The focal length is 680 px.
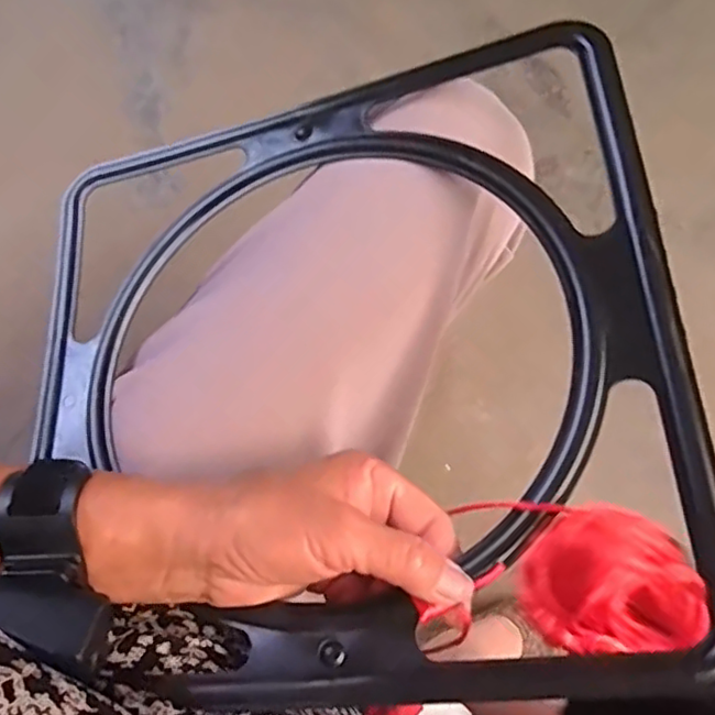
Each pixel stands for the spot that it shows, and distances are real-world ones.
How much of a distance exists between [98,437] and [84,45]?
0.865 meters

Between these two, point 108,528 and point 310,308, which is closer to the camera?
point 108,528

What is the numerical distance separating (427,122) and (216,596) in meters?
0.289

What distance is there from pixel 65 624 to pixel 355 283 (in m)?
0.229

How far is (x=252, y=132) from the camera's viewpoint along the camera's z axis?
42.4 centimetres

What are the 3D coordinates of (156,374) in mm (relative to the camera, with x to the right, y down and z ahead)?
(-111, 10, 367)

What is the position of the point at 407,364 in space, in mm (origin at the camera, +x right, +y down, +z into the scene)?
(27, 6, 395)

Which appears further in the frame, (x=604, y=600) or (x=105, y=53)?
(x=105, y=53)

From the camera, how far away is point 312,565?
0.266 metres

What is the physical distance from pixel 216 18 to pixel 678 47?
0.690 metres

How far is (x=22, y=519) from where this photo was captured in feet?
0.883

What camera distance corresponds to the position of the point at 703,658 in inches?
10.14

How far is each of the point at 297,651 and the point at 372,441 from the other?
0.143 m

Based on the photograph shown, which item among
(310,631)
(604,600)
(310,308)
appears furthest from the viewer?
(310,308)

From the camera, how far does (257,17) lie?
106.1 cm

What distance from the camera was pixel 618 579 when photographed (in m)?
0.254

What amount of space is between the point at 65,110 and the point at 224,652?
93.7 centimetres

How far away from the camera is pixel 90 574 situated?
27.6 centimetres

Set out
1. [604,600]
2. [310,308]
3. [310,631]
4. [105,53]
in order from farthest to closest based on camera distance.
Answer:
[105,53]
[310,308]
[310,631]
[604,600]

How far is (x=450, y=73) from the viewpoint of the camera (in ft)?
1.318

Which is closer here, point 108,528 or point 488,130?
point 108,528

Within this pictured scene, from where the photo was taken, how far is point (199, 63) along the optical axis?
102.7cm

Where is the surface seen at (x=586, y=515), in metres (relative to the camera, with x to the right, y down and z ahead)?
(0.091, 0.064, 0.277)
